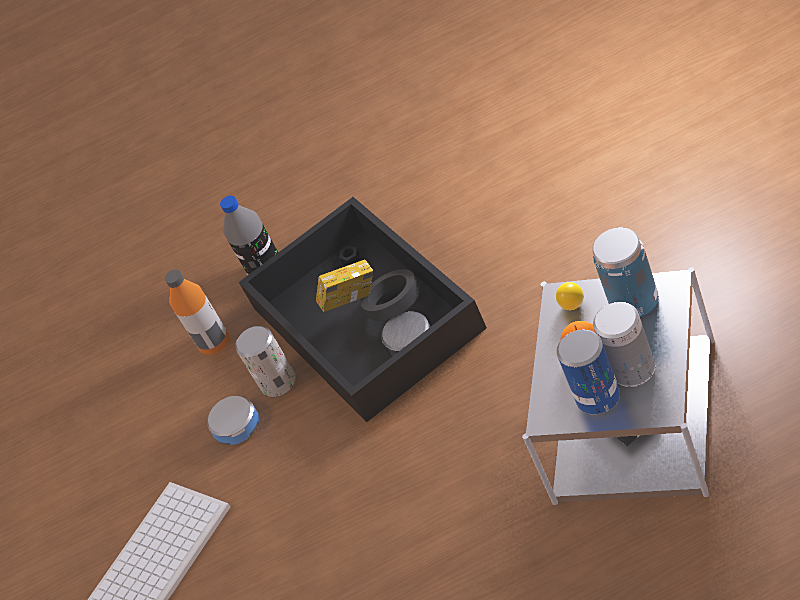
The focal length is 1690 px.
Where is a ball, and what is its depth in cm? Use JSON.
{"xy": [569, 296], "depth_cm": 255.0}
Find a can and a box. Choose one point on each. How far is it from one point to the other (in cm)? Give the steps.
Can: pixel (233, 420), depth ≈ 285.0 cm
Box: pixel (344, 285), depth ≈ 287.0 cm
Offset across the image ≈ 29.4 cm
Depth offset = 287.0 − 285.0 = 2.0 cm
Straight-line distance = √(offset across the image² + depth offset²) = √(29.4² + 2.0²) = 29.5 cm
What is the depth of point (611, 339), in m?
2.37
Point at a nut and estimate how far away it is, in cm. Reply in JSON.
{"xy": [347, 253], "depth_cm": 306.0}
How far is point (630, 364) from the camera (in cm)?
240.7
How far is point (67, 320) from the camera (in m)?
3.20
